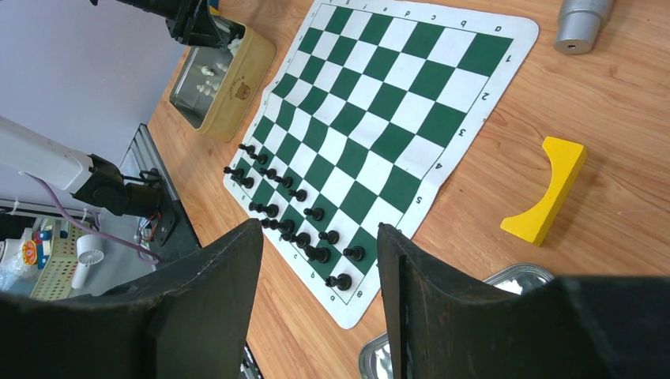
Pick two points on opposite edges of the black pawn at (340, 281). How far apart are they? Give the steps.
Real size ≈ 2.8 cm
Edge pixels: (325, 281), (351, 281)
Size in pixels = 351 − 325 = 26 px
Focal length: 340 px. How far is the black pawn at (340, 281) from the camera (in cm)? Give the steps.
Depth = focal length × real size / size in pixels = 340 × 2.8 / 26 = 36.6 cm
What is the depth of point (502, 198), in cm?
27.5
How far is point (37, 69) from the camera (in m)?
0.70
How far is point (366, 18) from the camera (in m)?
0.42
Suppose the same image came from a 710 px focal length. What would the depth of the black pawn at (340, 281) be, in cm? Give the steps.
Depth = focal length × real size / size in pixels = 710 × 2.8 / 26 = 76.5 cm
